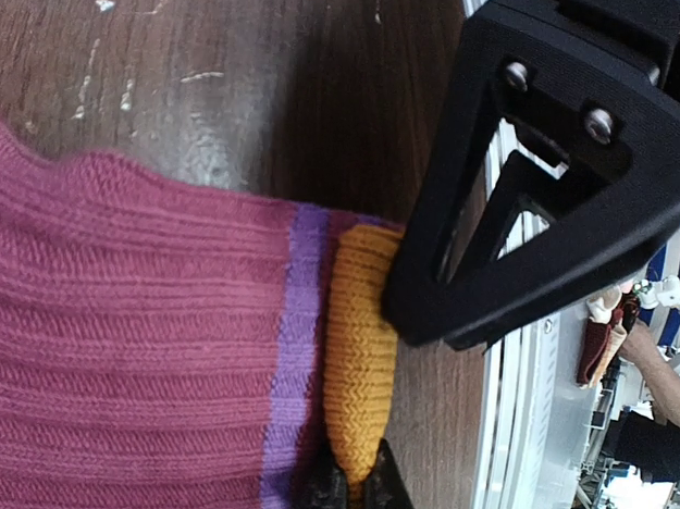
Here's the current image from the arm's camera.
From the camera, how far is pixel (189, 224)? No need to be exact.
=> ~6 cm.
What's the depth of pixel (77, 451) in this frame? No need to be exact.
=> ~5 cm.
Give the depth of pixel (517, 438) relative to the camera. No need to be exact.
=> ~20 cm.
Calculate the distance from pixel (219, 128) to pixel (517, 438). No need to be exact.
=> ~24 cm.
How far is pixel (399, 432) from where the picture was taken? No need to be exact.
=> ~12 cm.
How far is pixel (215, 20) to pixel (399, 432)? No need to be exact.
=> ~13 cm.
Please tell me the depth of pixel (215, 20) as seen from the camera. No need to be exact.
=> ~7 cm.
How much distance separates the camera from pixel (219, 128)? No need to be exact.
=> ~7 cm.
